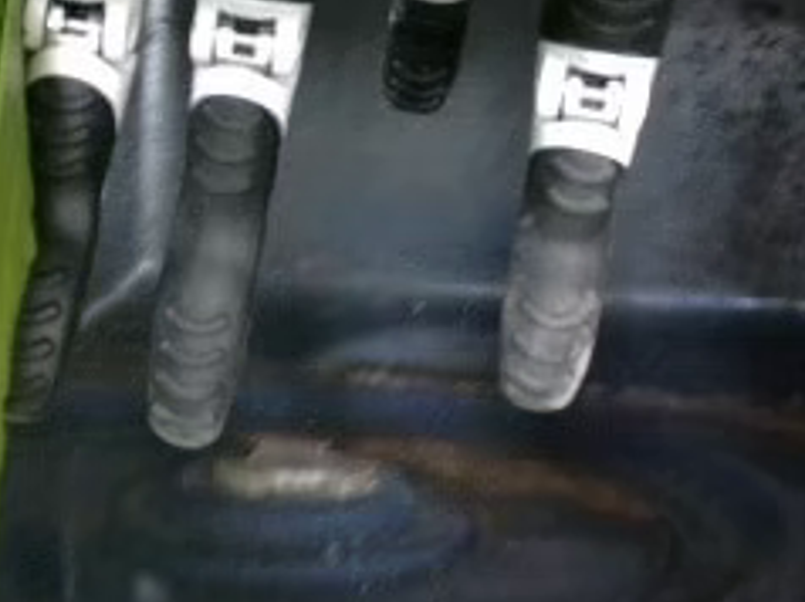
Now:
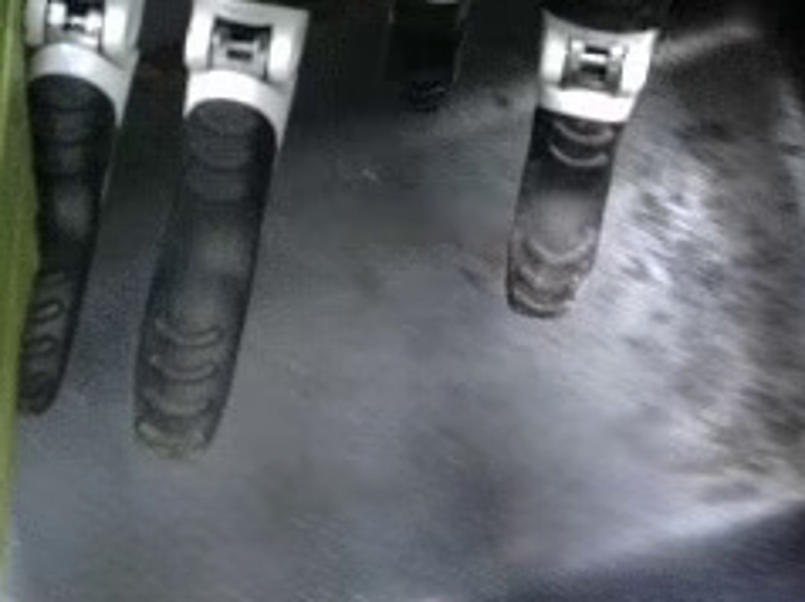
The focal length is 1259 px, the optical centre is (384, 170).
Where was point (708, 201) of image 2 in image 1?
[743, 59]
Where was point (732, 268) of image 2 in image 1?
[743, 117]
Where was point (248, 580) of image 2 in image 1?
[328, 231]
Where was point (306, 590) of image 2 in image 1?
[366, 251]
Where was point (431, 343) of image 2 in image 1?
[506, 101]
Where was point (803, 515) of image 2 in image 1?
[730, 317]
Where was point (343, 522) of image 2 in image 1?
[406, 211]
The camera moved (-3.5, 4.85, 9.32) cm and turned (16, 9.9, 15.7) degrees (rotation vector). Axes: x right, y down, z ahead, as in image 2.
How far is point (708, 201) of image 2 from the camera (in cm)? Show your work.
Match in image 1: (743, 59)
Lens distortion: too large to triangulate
Estimated depth ≈ 31.9 cm
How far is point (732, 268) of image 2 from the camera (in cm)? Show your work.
Match in image 1: (743, 117)
Lens distortion: small
With the camera's turn undone = (743, 117) rotated by (-16, -9.9, -15.7) degrees = (543, 401)
Disparity in x = 543 - 732 = -189 px
Pixels from centre = 543 - 384 = 159 px
Depth = (focal length × move right - pixels from centre × move ahead) / disparity = (1259 × (-3.5) - 159 × 9.32) / (-189) = (-4406.5 - 1481.88) / (-189) = -5888.38 / (-189) = 31.2 cm
